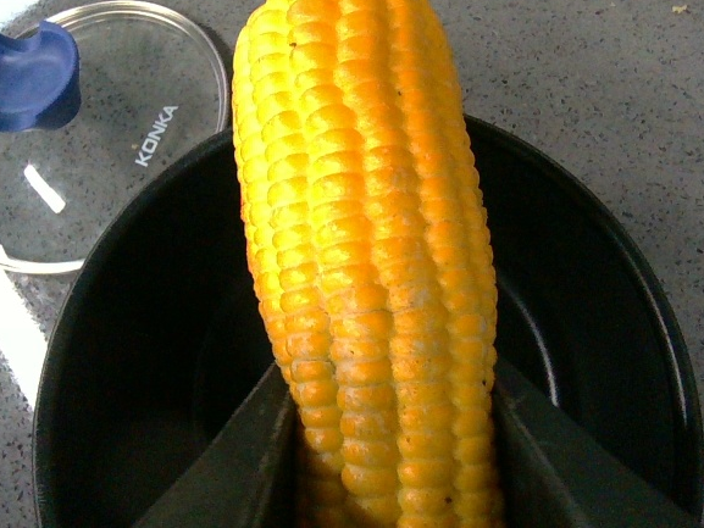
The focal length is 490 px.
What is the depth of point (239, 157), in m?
0.09
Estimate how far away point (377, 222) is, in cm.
7.7
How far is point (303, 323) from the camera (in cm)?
7.7
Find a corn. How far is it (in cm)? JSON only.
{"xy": [365, 216], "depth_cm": 7.7}
